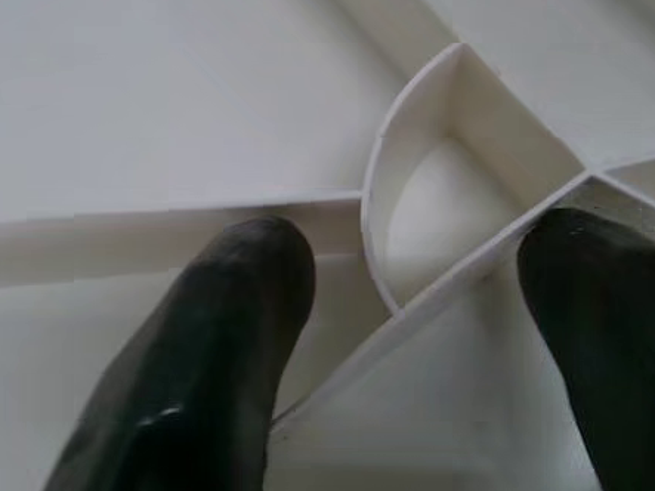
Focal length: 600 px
[request] how far away is the spot at pixel (x=212, y=306) from the camera in this shot
[reply] Roughly 6.9 cm.
[request] Based on this photo, what's the distance between the spot at pixel (x=130, y=367) and the spot at pixel (x=624, y=98)?
[reply] Roughly 10.1 cm.
[request] Need depth of the spot at pixel (x=185, y=42) from the camera.
[reply] Roughly 14.0 cm.
[request] Estimate depth: the spot at pixel (x=624, y=98).
[reply] Roughly 11.3 cm.
[request] the spot at pixel (x=130, y=367) further than 10 cm from cam
[reply] No.
[request] is the spot at pixel (x=490, y=250) more distant from the lens than the spot at pixel (x=127, y=366)
[reply] Yes.
